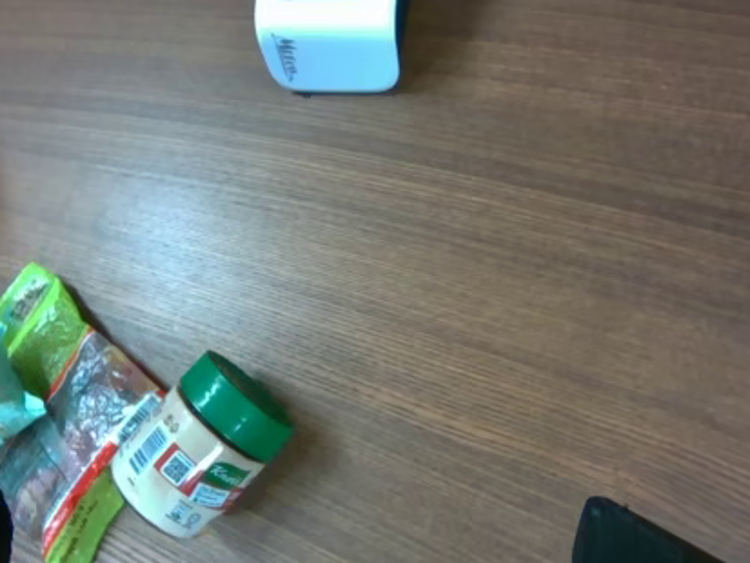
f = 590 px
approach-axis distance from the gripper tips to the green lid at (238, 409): 0.18 m.
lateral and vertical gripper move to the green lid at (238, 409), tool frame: Left 0.03 m and down 0.10 m.
